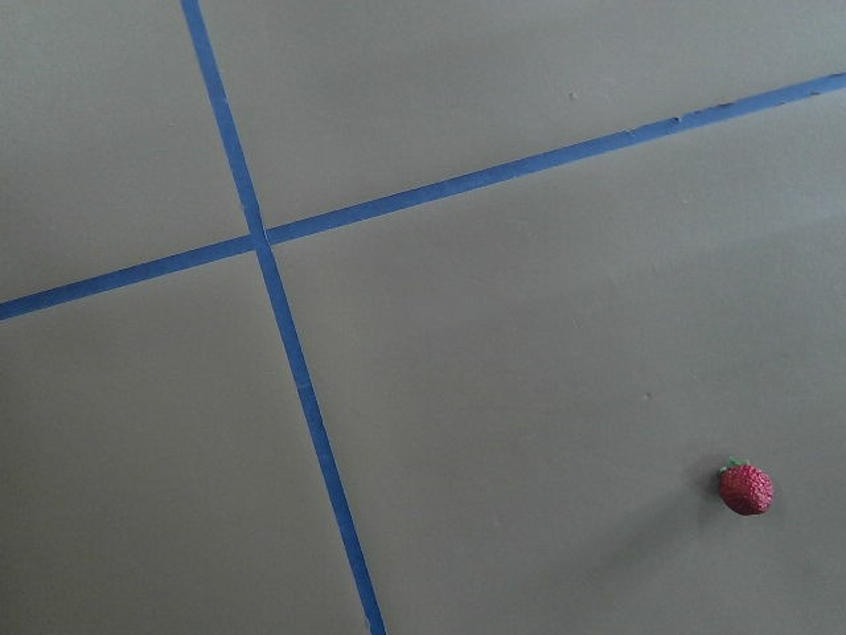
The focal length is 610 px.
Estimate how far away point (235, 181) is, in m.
0.369
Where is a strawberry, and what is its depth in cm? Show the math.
Location: (744, 486)
Endpoints: (737, 513), (752, 466)
Size in the image = √((752 − 737)² + (513 − 466)²) = 49 px
Real size ≈ 3.0 cm
Distance from the camera = focal length × real size ÷ size in the image = 610 × 3.0 ÷ 49 = 37.3 cm
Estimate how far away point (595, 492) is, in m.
0.391
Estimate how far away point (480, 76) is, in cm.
37.0
